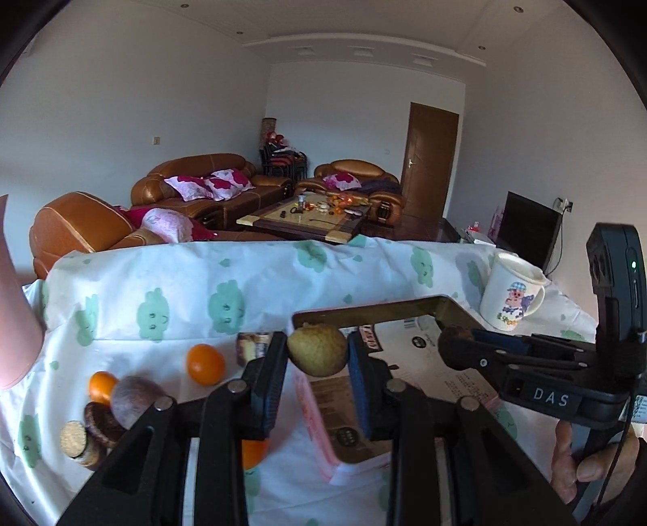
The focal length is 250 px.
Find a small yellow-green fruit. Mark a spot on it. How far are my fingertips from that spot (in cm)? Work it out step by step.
Where the fingertips would meet: at (316, 341), depth ≈ 13.1 cm
Small yellow-green fruit: at (316, 344), depth ≈ 10.5 cm
Forward = object depth - fingertip depth = 10.5 - 13.1 = -2.6 cm
Right of the fingertips ≈ 0.0 cm
Down from the fingertips ≈ -0.5 cm
Distance = √(forward² + right² + down²) = √((-2.6)² + 0.0² + (-0.5)²) = 2.6 cm
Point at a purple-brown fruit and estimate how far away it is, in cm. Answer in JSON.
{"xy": [136, 401], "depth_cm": 12.2}
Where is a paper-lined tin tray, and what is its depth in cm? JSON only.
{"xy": [364, 314], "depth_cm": 25.8}
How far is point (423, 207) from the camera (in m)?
4.08
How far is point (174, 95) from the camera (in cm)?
192.7
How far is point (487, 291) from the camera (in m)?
0.31
